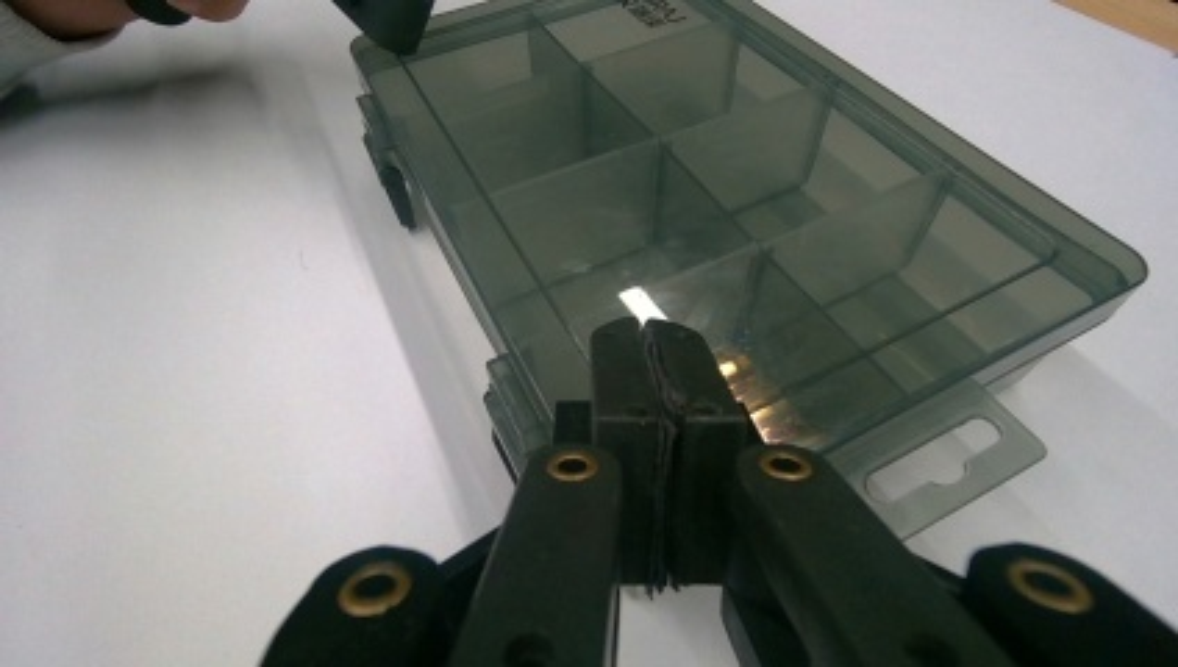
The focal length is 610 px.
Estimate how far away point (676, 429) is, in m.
0.079
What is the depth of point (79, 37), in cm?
25.4
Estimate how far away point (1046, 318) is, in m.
0.127
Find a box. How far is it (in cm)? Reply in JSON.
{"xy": [723, 168], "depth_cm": 18.9}
